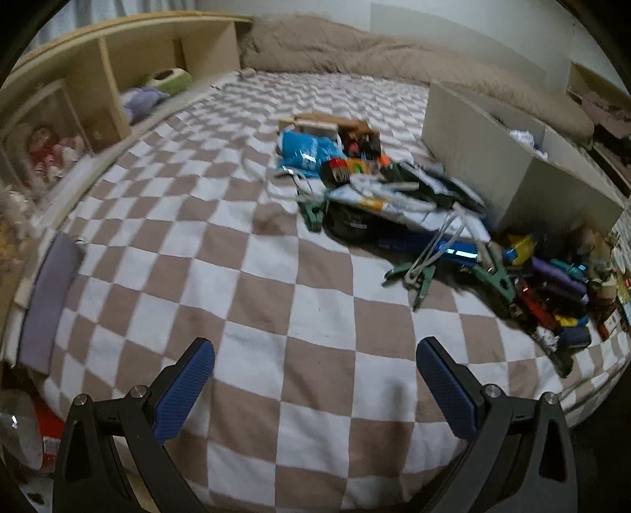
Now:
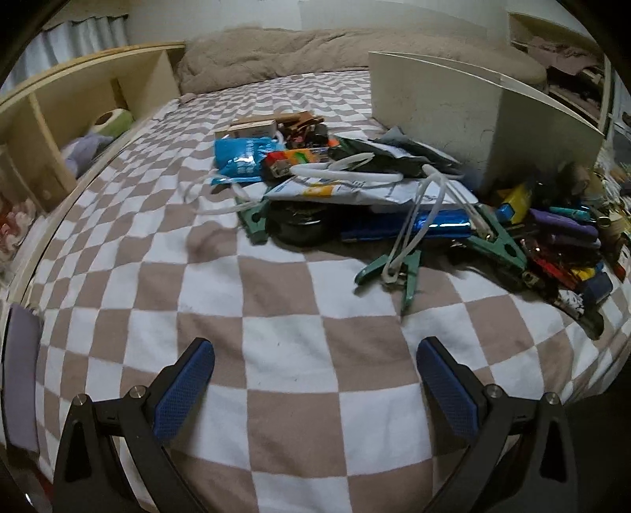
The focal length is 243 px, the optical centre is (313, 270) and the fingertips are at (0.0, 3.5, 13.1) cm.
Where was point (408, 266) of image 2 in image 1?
[425, 275]
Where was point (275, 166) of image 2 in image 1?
[337, 171]
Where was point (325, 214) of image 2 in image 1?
[370, 221]
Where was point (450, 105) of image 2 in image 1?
[488, 155]
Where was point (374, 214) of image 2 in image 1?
[408, 232]
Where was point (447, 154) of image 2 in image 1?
[476, 194]
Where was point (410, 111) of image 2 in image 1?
[455, 149]
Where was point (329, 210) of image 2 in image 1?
[375, 220]
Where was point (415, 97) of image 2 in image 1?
[462, 138]
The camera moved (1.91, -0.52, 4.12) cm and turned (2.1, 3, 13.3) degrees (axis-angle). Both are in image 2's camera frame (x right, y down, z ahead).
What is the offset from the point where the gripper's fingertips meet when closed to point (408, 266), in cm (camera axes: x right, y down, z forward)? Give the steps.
Match in image 1: (425, 275)
Lens distortion: small
Without the rotation = (425, 275) rotated by (-2.1, -3, -13.3) degrees = (409, 260)
Parallax in y = 260 - 266 = -6 px, too small to triangulate
Estimated depth: about 12.1 cm
Right of the camera: about 5.0 cm
Down from the camera: about -0.2 cm
From the fingertips = (right, down, depth) - fingertips = (5.0, -0.2, 12.1) - (0.0, 3.5, 13.1) = (5.0, -3.7, -1.0) cm
Would closing now pinch that exact spot? no
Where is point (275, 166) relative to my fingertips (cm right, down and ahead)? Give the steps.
Match in image 1: (337, 171)
Lens distortion: too large to triangulate
Estimated depth: about 17.6 cm
Right of the camera: about -2.9 cm
Down from the camera: about -8.1 cm
From the fingertips = (right, down, depth) - fingertips = (-2.9, -8.1, 17.6) - (0.0, 3.5, 13.1) = (-2.9, -11.6, 4.5) cm
Would closing now pinch that exact spot? no
